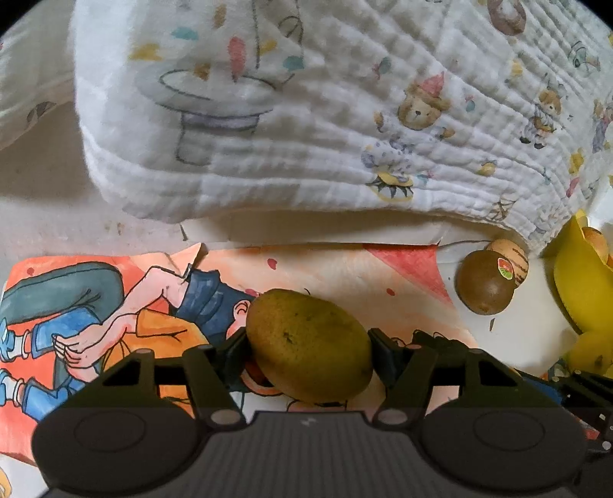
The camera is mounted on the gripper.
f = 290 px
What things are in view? There is a green-yellow fruit at a black gripper, a white quilted cloth with printed bears, a cartoon picture, a round brown item with a sticker, and something yellow at the right.
Need depth of the big green-yellow fruit @ <308, 343> from the camera. Roughly is fine. Tell me briefly. Close to 12 cm.
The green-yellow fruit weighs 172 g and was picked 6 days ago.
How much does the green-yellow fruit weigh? The green-yellow fruit weighs 172 g.
Say which is more distant from the camera: pixel <357, 105> or pixel <109, 155>. Tell me briefly. Pixel <357, 105>, I'd say.
In this picture, how far from the camera is the cartoon poster @ <95, 306>? Roughly is fine. Tell me briefly. 14 cm or so.
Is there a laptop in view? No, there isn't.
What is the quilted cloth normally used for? It is normally used as a cover to keep someone warm.
